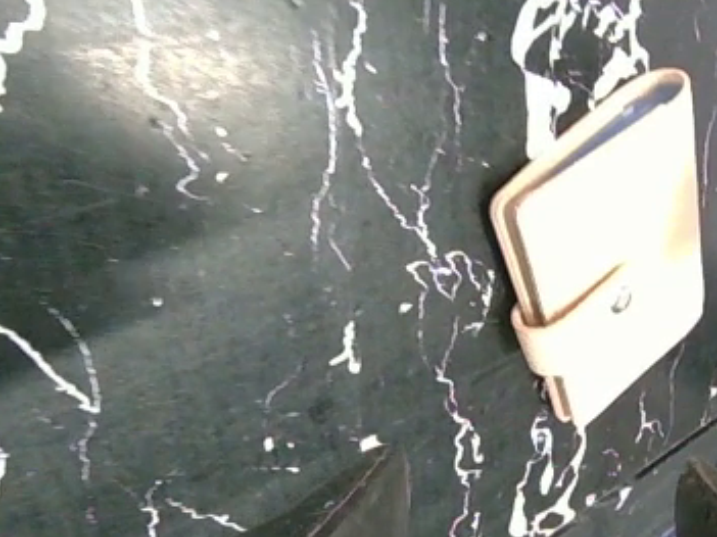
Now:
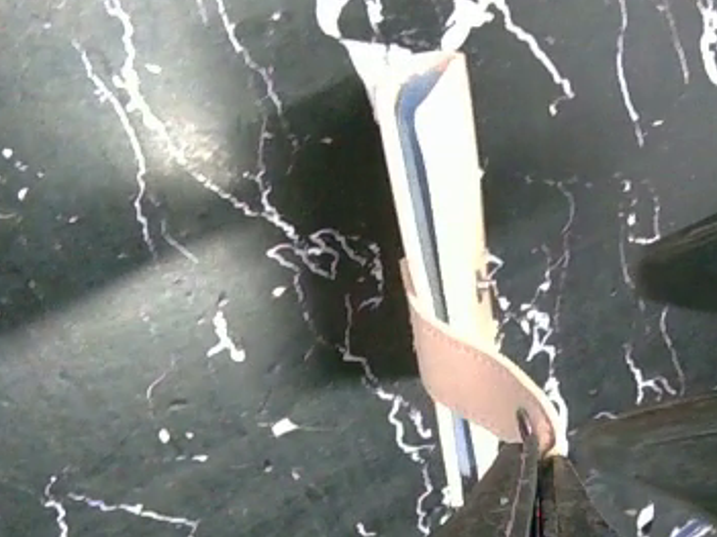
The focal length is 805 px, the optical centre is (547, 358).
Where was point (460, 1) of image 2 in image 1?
[618, 52]
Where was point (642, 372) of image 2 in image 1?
[646, 414]
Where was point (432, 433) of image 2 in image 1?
[483, 459]
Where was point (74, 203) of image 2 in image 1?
[263, 193]
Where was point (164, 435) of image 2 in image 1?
[268, 444]
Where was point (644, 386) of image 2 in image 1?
[644, 427]
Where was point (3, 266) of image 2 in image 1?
[180, 251]
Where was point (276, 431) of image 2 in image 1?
[364, 448]
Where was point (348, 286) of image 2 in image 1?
[460, 309]
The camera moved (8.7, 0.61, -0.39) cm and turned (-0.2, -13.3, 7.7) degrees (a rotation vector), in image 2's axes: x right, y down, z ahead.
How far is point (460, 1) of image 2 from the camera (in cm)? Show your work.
Match in image 1: (618, 52)
Lens distortion: small
Without the rotation = (618, 52) rotated by (0.2, 13.3, -7.7) degrees = (769, 16)
Disparity in x = 769 - 460 = 309 px
Pixels from centre = 769 - 547 = 222 px
Depth = (focal length · move right - pixels from centre · move ahead) / disparity = (805 · 8.7 - 222 · (-0.39)) / 309 = (7003.5 - (-86.58)) / 309 = 7090.08 / 309 = 22.9 cm
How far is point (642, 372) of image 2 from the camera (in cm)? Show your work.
Match in image 1: (646, 414)
Lens distortion: small
Without the rotation = (646, 414) rotated by (0.2, 13.3, -7.7) degrees = (851, 387)
Disparity in x = 851 - 642 = 209 px
Pixels from centre = 851 - 547 = 304 px
Depth = (focal length · move right - pixels from centre · move ahead) / disparity = (805 · 8.7 - 304 · (-0.39)) / 209 = (7003.5 - (-118.56)) / 209 = 7122.06 / 209 = 34.1 cm
